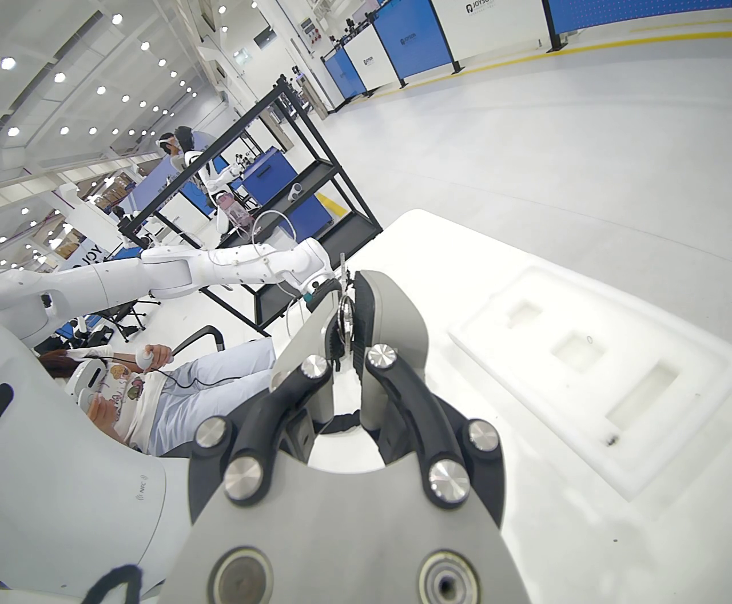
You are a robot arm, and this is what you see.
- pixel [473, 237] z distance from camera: 0.627m
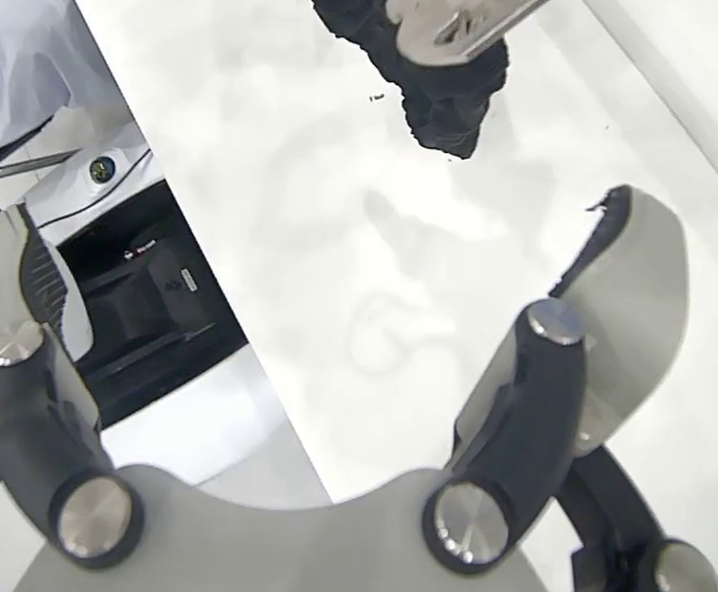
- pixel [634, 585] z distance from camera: 0.079m
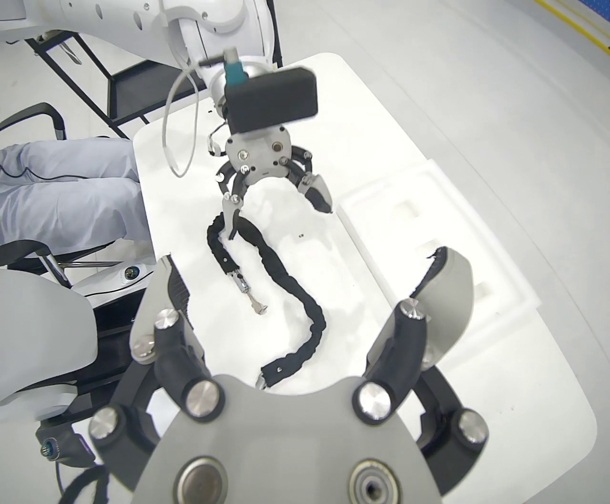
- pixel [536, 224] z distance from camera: 0.998m
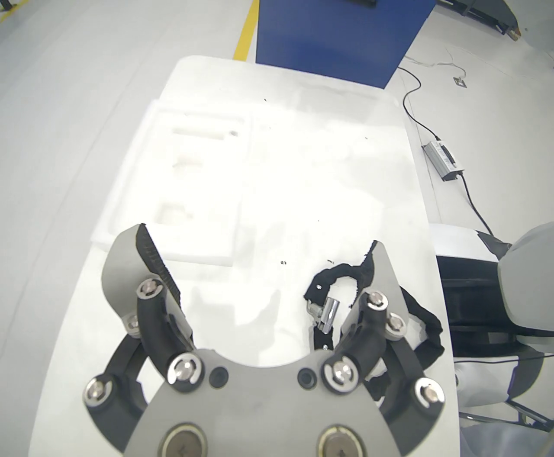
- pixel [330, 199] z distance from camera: 0.399m
